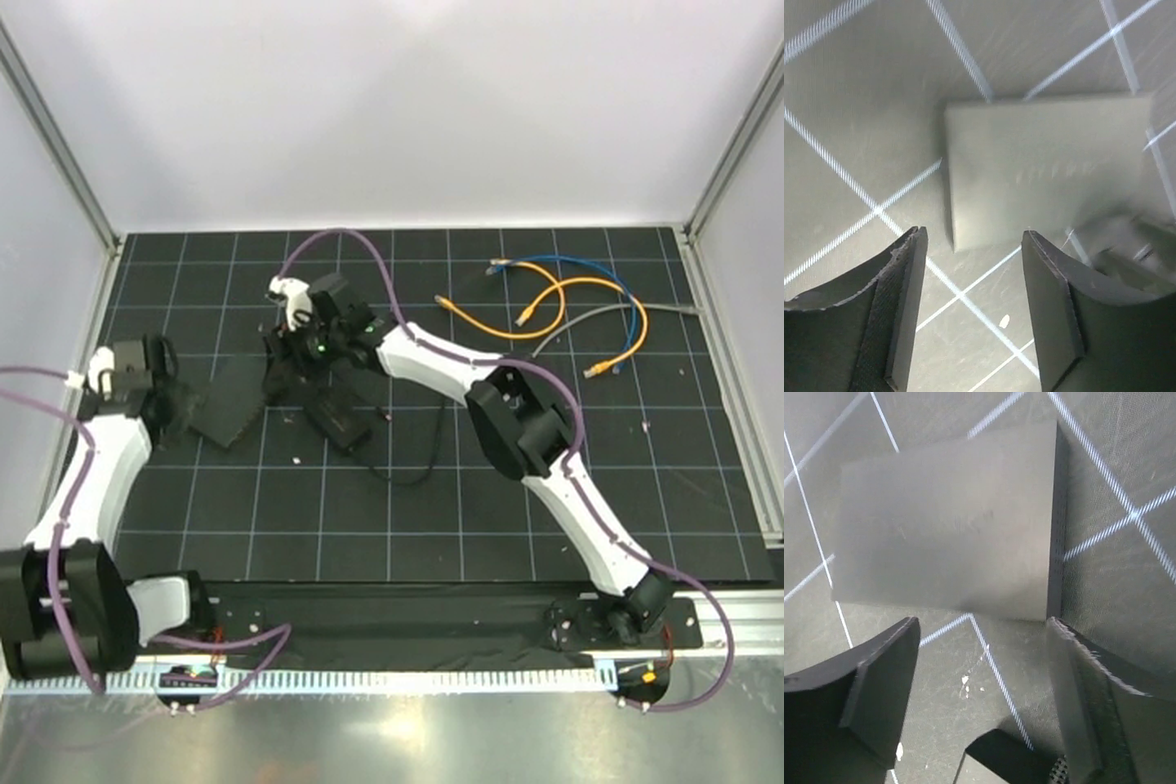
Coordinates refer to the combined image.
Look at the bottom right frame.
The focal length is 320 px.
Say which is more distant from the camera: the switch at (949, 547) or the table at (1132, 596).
the switch

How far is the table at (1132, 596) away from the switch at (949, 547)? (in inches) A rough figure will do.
4 inches

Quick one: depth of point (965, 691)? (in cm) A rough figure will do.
20 centimetres

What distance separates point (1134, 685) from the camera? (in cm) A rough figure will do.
7 centimetres

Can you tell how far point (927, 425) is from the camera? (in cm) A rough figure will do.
23 centimetres

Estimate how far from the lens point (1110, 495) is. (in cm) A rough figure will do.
16 centimetres

